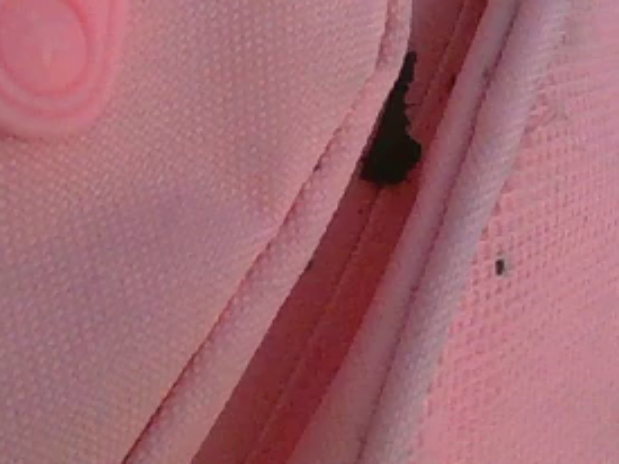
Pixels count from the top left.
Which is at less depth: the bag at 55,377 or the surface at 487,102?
Looks like the bag at 55,377.

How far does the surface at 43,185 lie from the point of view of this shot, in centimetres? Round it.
Somewhere near 7 centimetres.

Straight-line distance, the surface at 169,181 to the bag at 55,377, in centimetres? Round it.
That's roughly 2 centimetres.

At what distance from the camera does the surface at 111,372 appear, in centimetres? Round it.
The depth is 8 centimetres.

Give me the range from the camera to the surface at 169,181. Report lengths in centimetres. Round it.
The depth is 8 centimetres.

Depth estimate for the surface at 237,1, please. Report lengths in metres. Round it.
About 0.09 metres from the camera.

